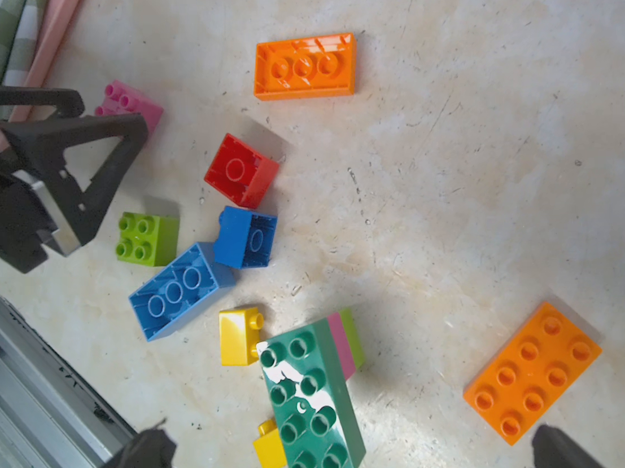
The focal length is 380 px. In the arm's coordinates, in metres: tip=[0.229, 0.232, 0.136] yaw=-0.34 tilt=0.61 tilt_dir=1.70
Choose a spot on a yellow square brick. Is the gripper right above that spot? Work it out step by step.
Yellow square brick: at (241, 321)
Where the gripper would land: (422, 335)
Error right in the picture ~ -0.106 m
Error up in the picture ~ 0.004 m
Picture right, in the arm's axes = (cos(yaw), sin(yaw)) = (cos(-0.34), sin(-0.34)) = (0.943, -0.333)
Picture up, in the arm's axes = (-sin(yaw), cos(yaw)) = (0.333, 0.943)
Move = error right * picture right + error up * picture up = -0.106 * (0.943, -0.333) + 0.004 * (0.333, 0.943) = (-0.099, 0.039) m
Target = tip + move = (0.229, 0.232) + (-0.099, 0.039) = (0.130, 0.271) m
Length of the move = sqrt((-0.099)**2 + 0.039**2) = 0.106 m
Lined up (within 0.02 m)? 0.106 >= 0.02, so no
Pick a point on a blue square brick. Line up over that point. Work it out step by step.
Blue square brick: at (244, 241)
Where the gripper would land: (422, 335)
Error right in the picture ~ -0.094 m
Error up in the picture ~ 0.048 m
Picture right, in the arm's axes = (cos(yaw), sin(yaw)) = (cos(-0.34), sin(-0.34)) = (0.943, -0.333)
Picture up, in the arm's axes = (-sin(yaw), cos(yaw)) = (0.333, 0.943)
Move = error right * picture right + error up * picture up = -0.094 * (0.943, -0.333) + 0.048 * (0.333, 0.943) = (-0.073, 0.077) m
Target = tip + move = (0.229, 0.232) + (-0.073, 0.077) = (0.156, 0.309) m
Length of the move = sqrt((-0.073)**2 + 0.077**2) = 0.106 m
Already lined up (within 0.02 m)? 0.106 >= 0.02, so no
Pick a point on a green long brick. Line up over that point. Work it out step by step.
Green long brick: at (297, 356)
Where the gripper would land: (422, 335)
Error right in the picture ~ -0.046 m
Error up in the picture ~ -0.001 m
Picture right, in the arm's axes = (cos(yaw), sin(yaw)) = (cos(-0.34), sin(-0.34)) = (0.943, -0.333)
Picture up, in the arm's axes = (-sin(yaw), cos(yaw)) = (0.333, 0.943)
Move = error right * picture right + error up * picture up = -0.046 * (0.943, -0.333) + (-0.001) * (0.333, 0.943) = (-0.044, 0.014) m
Target = tip + move = (0.229, 0.232) + (-0.044, 0.014) = (0.185, 0.246) m
Length of the move = sqrt((-0.044)**2 + 0.014**2) = 0.046 m
Already lined up (within 0.02 m)? 0.046 >= 0.02, so no
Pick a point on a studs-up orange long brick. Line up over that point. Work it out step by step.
Studs-up orange long brick: at (549, 351)
Where the gripper would land: (422, 335)
Error right in the picture ~ 0.063 m
Error up in the picture ~ -0.001 m
Picture right, in the arm's axes = (cos(yaw), sin(yaw)) = (cos(-0.34), sin(-0.34)) = (0.943, -0.333)
Picture up, in the arm's axes = (-sin(yaw), cos(yaw)) = (0.333, 0.943)
Move = error right * picture right + error up * picture up = 0.063 * (0.943, -0.333) + (-0.001) * (0.333, 0.943) = (0.059, -0.022) m
Target = tip + move = (0.229, 0.232) + (0.059, -0.022) = (0.288, 0.210) m
Length of the move = sqrt(0.059**2 + (-0.022)**2) = 0.063 m
Already lined up (within 0.02 m)? 0.063 >= 0.02, so no
